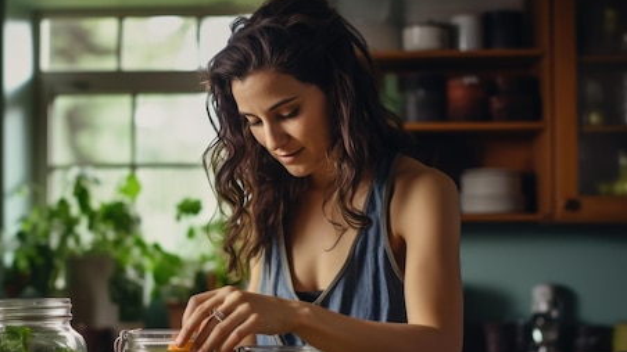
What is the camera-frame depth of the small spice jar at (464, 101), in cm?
389.8
